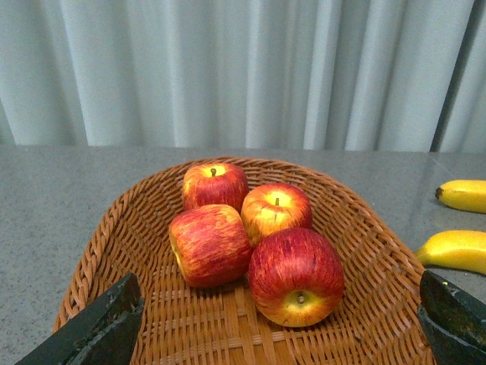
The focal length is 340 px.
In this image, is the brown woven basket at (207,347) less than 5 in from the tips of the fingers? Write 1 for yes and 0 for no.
0
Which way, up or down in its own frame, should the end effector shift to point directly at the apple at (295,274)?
down
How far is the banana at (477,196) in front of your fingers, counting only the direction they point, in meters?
0.29
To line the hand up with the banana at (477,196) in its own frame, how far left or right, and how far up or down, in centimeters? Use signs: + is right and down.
(29, 13)
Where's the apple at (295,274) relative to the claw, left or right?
right
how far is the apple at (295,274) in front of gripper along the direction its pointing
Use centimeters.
9
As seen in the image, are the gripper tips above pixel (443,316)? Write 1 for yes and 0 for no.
1
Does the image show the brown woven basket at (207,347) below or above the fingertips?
below
